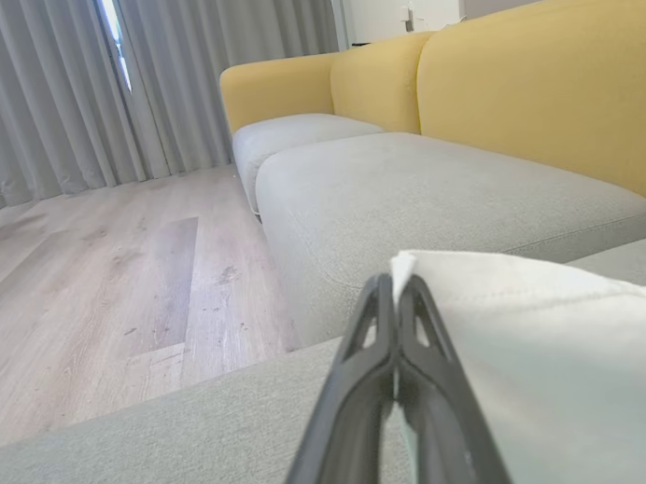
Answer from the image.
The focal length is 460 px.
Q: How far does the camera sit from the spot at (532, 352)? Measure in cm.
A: 10.2 cm
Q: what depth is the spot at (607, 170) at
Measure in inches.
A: 30.1 in
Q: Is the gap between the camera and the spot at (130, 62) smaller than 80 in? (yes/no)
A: No
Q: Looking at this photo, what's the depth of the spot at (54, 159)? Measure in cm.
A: 329.4 cm
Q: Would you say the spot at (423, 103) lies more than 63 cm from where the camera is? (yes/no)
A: Yes
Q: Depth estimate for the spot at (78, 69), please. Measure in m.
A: 3.168 m
